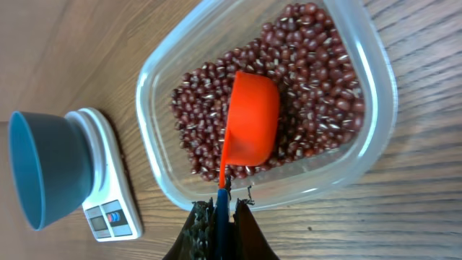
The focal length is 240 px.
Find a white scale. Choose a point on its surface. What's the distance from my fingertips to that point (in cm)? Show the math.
Where the fingertips would meet: at (228, 215), depth ≈ 9.5 cm
White scale: at (110, 209), depth ≈ 35.7 cm
Forward = object depth − fingertip depth = 35.7 − 9.5 = 26.2 cm
Right of the fingertips ≈ -18.3 cm
Down from the fingertips ≈ 8.8 cm
Total distance = √(forward² + right² + down²) = √(26.2² + (-18.3)² + 8.8²) = 33.1 cm
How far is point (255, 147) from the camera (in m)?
0.138
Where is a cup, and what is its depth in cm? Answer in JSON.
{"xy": [50, 158], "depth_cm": 28.1}
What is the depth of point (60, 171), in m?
0.289
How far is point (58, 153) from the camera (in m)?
0.291
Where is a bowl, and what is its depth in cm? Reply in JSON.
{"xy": [316, 181], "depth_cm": 10.8}
